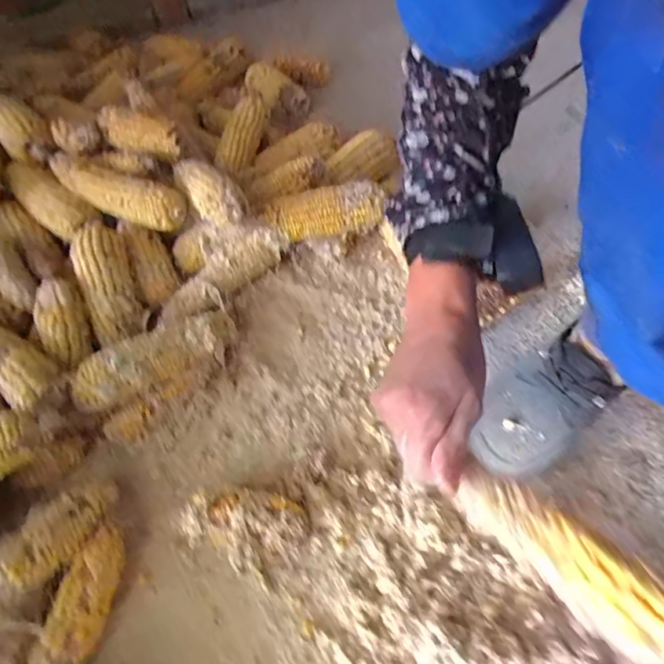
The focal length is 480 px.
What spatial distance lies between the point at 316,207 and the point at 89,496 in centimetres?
38.1

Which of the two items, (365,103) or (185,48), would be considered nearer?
(365,103)

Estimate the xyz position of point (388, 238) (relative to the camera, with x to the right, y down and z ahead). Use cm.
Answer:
(7.2, -12.1, 61.3)

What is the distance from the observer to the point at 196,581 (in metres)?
0.42

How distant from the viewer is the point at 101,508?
0.43m

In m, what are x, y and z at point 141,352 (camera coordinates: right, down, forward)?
(-0.196, 0.021, 0.490)

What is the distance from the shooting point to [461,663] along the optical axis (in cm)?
32.9

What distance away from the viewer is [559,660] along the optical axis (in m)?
0.34

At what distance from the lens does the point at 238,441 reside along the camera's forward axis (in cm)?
49.2

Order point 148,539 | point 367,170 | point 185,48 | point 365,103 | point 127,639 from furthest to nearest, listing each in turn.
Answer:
point 185,48 → point 365,103 → point 367,170 → point 148,539 → point 127,639

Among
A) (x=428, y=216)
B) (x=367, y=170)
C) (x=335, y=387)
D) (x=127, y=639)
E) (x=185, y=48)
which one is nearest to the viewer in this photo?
(x=428, y=216)

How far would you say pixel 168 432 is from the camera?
49.8 cm

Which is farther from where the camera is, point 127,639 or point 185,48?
point 185,48

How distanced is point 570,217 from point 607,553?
509 mm

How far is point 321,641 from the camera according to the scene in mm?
388

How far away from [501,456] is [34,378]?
0.44 meters

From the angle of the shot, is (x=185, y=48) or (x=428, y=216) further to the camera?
(x=185, y=48)

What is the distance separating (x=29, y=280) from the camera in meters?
0.57

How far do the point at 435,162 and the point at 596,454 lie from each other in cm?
33.2

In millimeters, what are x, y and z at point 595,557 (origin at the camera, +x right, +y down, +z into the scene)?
(145, 124, 262)

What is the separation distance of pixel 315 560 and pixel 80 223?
1.534 ft

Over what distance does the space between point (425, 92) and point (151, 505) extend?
44.0cm

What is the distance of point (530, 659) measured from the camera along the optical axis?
33.9 centimetres
